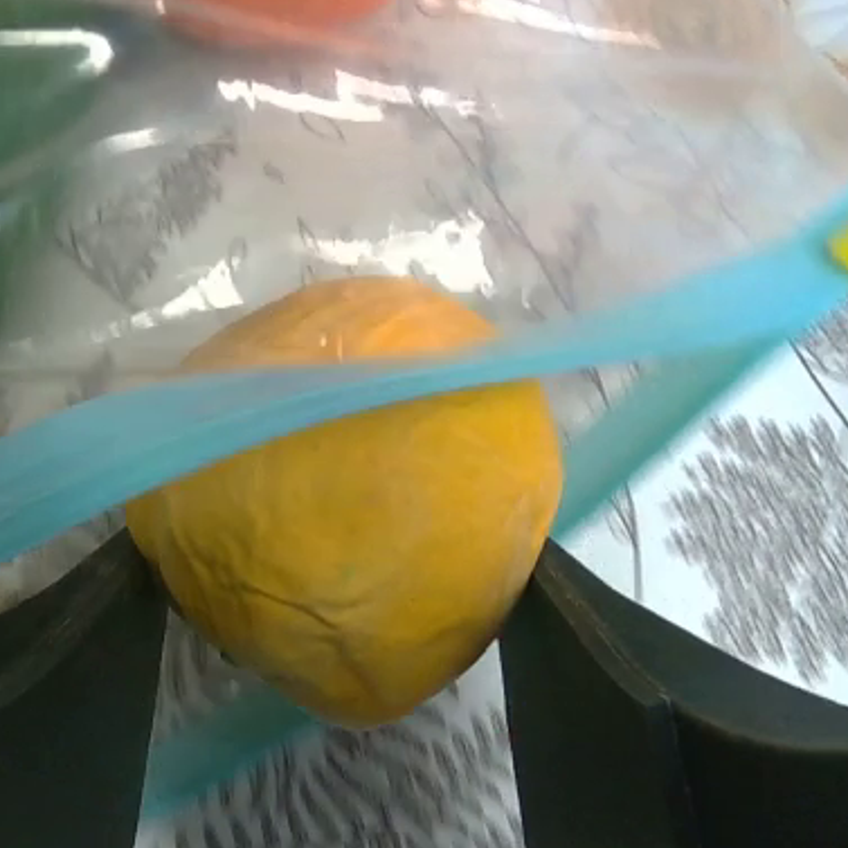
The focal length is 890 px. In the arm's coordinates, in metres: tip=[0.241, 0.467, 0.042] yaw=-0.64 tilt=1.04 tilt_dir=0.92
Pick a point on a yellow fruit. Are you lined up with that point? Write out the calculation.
Yellow fruit: at (354, 554)
Where the gripper would land if it went straight down: (334, 541)
Error right in the image ≈ 0.002 m
Error up in the image ≈ -0.004 m
Image right, in the arm's axes = (cos(yaw), sin(yaw)) = (cos(-0.64), sin(-0.64)) = (0.802, -0.597)
Image up, in the arm's axes = (-sin(yaw), cos(yaw)) = (0.597, 0.802)
Move = error right * image right + error up * image up = 0.002 * (0.802, -0.597) + (-0.004) * (0.597, 0.802) = (-0.001, -0.004) m
Target = tip + move = (0.241, 0.467) + (-0.001, -0.004) = (0.240, 0.463) m
Distance to move = sqrt((-0.001)^2 + (-0.004)^2) = 0.004 m
Lined up (within 0.02 m)? 0.004 < 0.02, so yes
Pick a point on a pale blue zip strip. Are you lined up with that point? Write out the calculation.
Pale blue zip strip: at (174, 424)
Where the gripper would land if it went straight down: (334, 541)
Error right in the image ≈ -0.022 m
Error up in the image ≈ 0.014 m
Image right, in the arm's axes = (cos(yaw), sin(yaw)) = (cos(-0.64), sin(-0.64)) = (0.802, -0.597)
Image up, in the arm's axes = (-sin(yaw), cos(yaw)) = (0.597, 0.802)
Move = error right * image right + error up * image up = -0.022 * (0.802, -0.597) + 0.014 * (0.597, 0.802) = (-0.009, 0.024) m
Target = tip + move = (0.241, 0.467) + (-0.009, 0.024) = (0.232, 0.491) m
Distance to move = sqrt((-0.009)^2 + 0.024^2) = 0.026 m
Lined up (within 0.02 m)? 0.026 >= 0.02, so no
